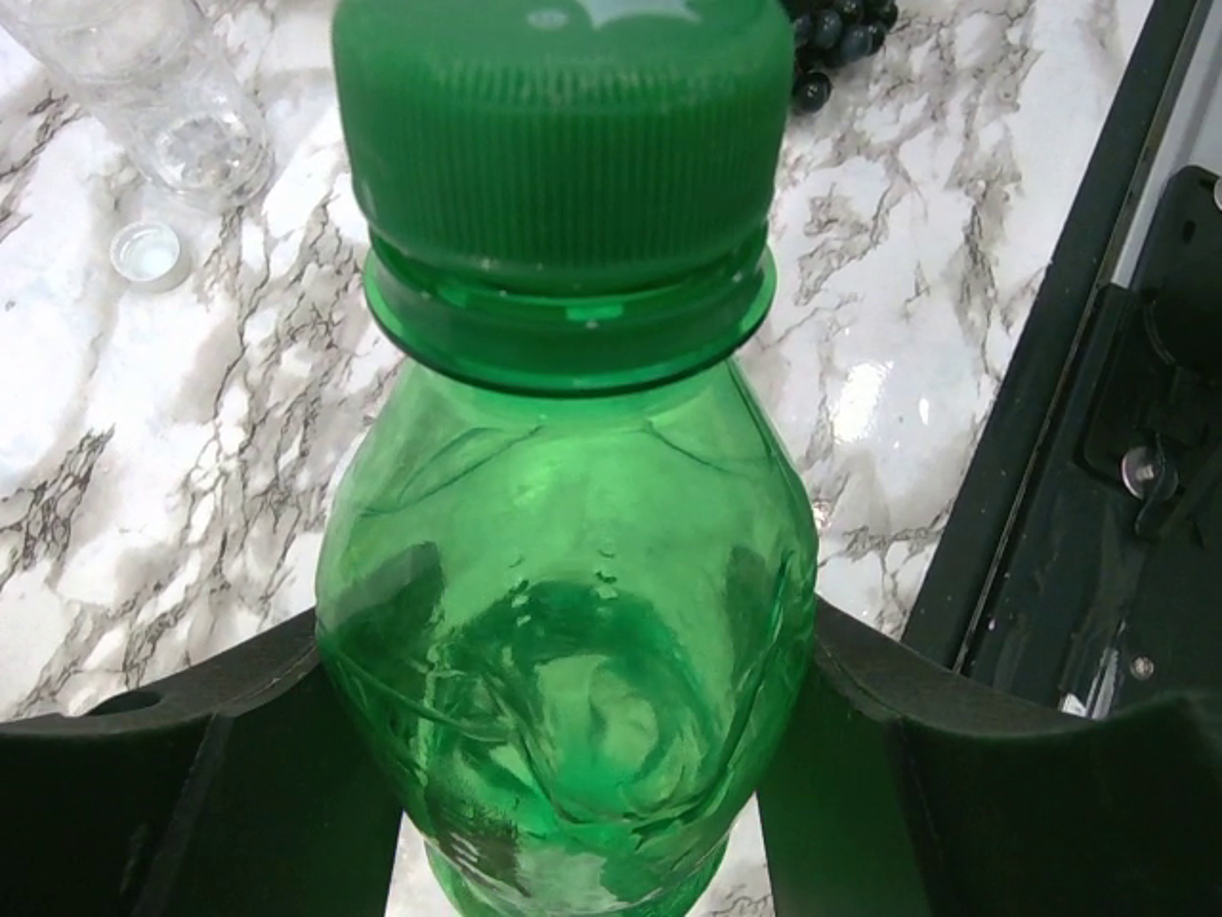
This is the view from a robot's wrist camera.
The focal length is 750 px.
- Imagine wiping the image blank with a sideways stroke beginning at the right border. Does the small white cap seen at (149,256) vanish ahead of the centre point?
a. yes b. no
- b
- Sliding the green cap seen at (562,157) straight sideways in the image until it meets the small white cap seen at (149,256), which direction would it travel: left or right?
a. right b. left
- b
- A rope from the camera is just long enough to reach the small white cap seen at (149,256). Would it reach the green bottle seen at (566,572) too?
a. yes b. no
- a
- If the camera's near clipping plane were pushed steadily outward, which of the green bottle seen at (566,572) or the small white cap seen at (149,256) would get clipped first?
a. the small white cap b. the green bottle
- b
